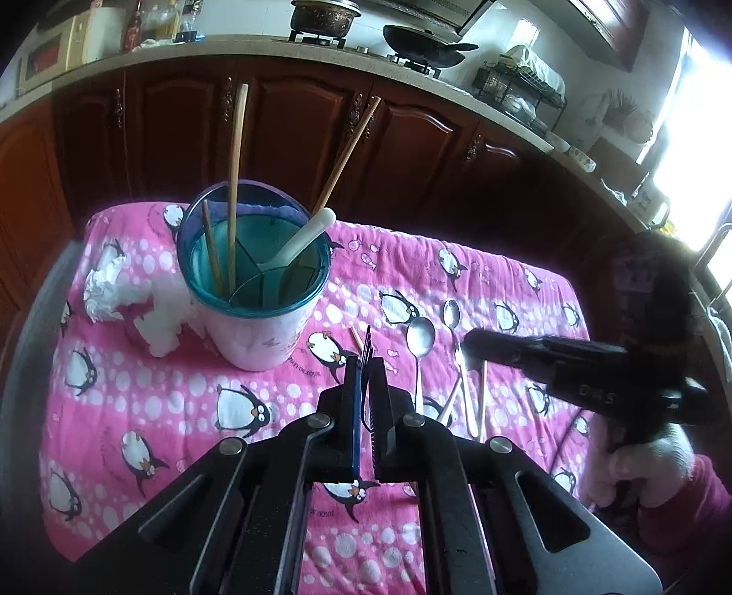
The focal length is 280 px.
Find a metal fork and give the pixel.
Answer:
(366,350)

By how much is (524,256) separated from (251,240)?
1.14 metres

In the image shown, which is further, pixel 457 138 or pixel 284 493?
pixel 457 138

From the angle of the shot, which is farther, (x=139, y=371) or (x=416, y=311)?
(x=416, y=311)

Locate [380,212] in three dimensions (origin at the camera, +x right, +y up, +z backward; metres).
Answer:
(0.073, 0.336, -1.047)

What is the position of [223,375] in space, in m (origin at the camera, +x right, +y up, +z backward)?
(-0.133, -0.073, -0.242)

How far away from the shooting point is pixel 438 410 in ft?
0.94

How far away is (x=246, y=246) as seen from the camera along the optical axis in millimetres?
240

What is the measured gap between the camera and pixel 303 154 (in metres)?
0.81

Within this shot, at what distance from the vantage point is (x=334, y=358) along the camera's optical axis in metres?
0.29

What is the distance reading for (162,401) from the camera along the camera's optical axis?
0.656 ft

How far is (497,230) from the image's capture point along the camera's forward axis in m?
1.18

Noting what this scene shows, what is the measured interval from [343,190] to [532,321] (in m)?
0.77

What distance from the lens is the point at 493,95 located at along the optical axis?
1040 millimetres

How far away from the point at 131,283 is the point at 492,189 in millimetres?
1198

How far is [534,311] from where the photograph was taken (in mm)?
434

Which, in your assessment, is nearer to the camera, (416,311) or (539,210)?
(416,311)

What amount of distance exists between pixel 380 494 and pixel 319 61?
3.021 feet
